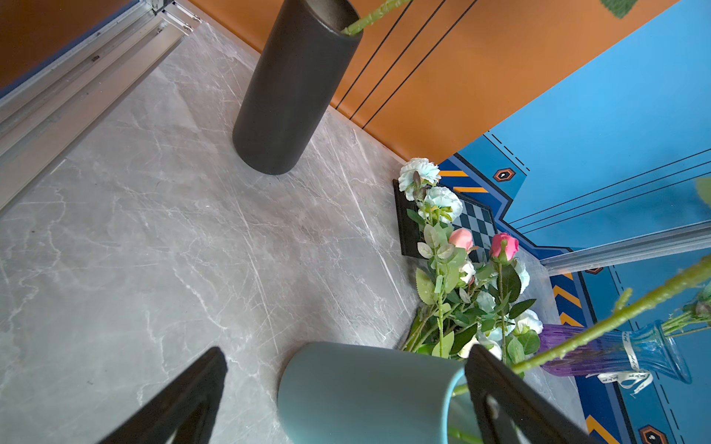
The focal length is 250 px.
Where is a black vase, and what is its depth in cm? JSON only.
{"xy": [307, 54], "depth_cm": 23.0}
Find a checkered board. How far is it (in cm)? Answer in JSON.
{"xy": [475, 219], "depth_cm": 59.6}
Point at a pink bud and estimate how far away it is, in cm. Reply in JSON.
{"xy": [512, 242], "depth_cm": 50.2}
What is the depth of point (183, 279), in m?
0.271
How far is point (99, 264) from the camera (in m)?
0.238
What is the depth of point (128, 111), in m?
0.298
